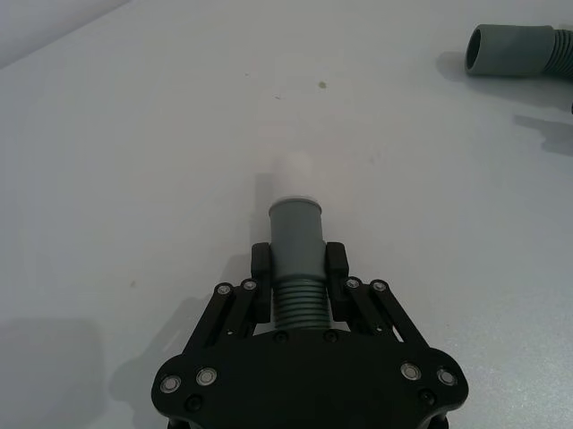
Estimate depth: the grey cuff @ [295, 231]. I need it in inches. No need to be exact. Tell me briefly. 6 inches, roughly.
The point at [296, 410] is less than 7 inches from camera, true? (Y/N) Y
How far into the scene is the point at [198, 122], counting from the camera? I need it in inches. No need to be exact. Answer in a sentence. It's roughly 8 inches from the lens.
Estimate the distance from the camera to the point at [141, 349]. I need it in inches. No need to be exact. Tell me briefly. 6 inches.
